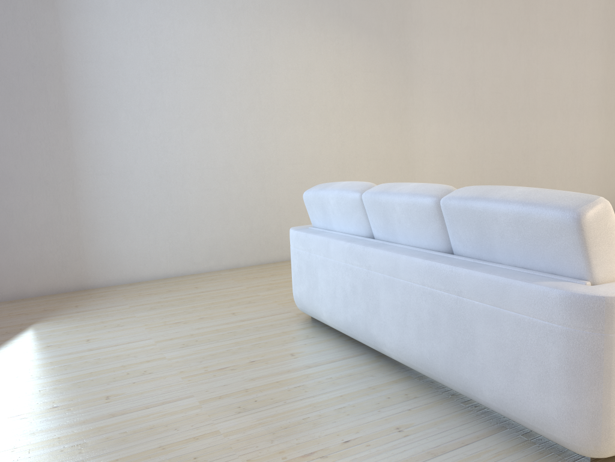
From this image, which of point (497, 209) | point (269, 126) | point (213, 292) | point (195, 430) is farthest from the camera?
point (269, 126)

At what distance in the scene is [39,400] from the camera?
234 cm

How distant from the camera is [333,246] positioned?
280 cm

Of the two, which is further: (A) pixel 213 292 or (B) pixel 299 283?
(A) pixel 213 292

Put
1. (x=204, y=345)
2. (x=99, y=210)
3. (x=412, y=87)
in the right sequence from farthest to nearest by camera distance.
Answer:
(x=412, y=87) > (x=99, y=210) > (x=204, y=345)

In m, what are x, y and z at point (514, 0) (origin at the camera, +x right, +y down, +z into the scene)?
(2.45, -2.73, 6.32)

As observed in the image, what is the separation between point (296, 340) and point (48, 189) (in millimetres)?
2553

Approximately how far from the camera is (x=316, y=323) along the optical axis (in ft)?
10.6

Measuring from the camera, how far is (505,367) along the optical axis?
5.97ft

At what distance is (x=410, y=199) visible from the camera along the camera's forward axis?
2.30m

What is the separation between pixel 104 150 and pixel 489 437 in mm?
3704

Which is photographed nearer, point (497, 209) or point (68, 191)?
point (497, 209)

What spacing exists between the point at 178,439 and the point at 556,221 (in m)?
1.51

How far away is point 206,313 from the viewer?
3.58 metres

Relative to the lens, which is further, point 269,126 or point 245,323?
point 269,126

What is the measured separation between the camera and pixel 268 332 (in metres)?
3.10

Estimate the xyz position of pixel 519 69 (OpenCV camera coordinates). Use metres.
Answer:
(2.58, -1.96, 6.47)

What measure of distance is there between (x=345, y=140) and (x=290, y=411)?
3.73 metres

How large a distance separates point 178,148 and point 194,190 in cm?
39

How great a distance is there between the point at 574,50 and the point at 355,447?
6.75 meters

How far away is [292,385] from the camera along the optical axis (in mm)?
2371

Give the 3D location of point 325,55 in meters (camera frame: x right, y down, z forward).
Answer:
(0.18, -1.73, 5.25)

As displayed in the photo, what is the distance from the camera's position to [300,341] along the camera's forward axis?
2934 mm
